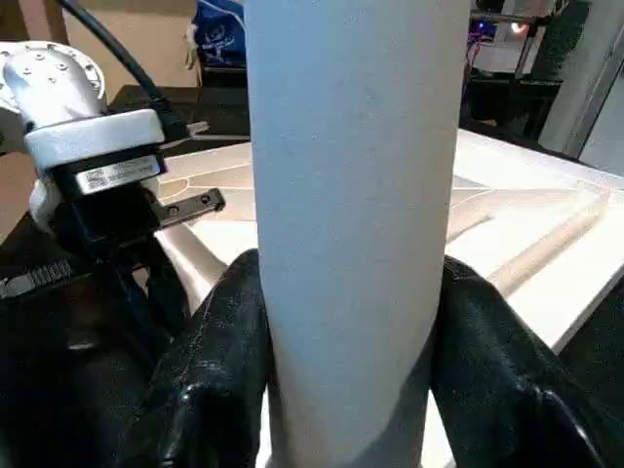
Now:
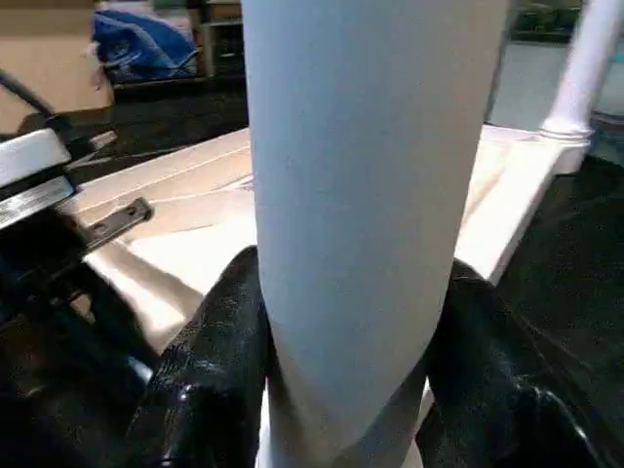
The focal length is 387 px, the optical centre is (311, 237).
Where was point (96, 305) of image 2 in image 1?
[152, 281]
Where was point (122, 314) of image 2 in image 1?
[174, 294]
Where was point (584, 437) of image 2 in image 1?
on the gripper
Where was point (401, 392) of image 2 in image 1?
on the gripper
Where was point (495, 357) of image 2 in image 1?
on the gripper
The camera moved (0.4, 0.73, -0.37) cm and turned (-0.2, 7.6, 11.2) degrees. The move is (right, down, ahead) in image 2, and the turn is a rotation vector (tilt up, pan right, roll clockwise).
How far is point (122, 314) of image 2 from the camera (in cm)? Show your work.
Same point in image 1: (174, 294)
Lens distortion: small
Corrected for the turn = (174, 294) rotated by (0.2, -7.6, -11.2) degrees = (128, 328)
Shift in y = 328 − 314 = 14 px
Pixels from centre = 328 − 237 = 91 px
Depth = (focal length × move down − pixels from centre × move ahead) ÷ shift = (387 × 0.73 − 91 × (-0.37)) ÷ 14 = (282.51 − (-33.67)) ÷ 14 = 316.18 ÷ 14 = 22.6 cm
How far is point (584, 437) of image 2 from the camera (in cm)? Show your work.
Same point in image 1: it moves with the camera, so can't triangulate
Depth by eye ≈ 4.9 cm
